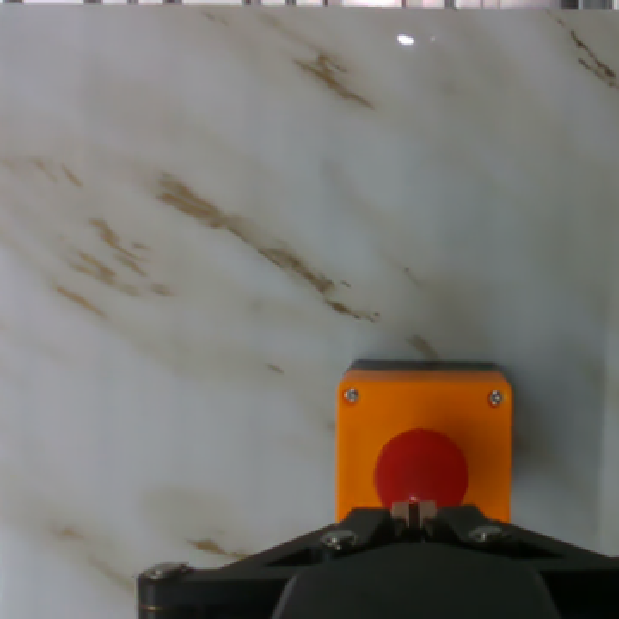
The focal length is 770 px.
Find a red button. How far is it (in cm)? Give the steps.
Location: (420, 473)
Opposite edges: (377, 467), (466, 467)
Size in pixels = 466 - 377 = 89 px
True size ≈ 3.6 cm
Depth = focal length × true size / size in pixels = 770 × 3.6 / 89 = 31.1 cm
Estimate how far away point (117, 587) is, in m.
0.40
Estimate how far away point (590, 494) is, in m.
0.40
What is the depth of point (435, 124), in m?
0.38
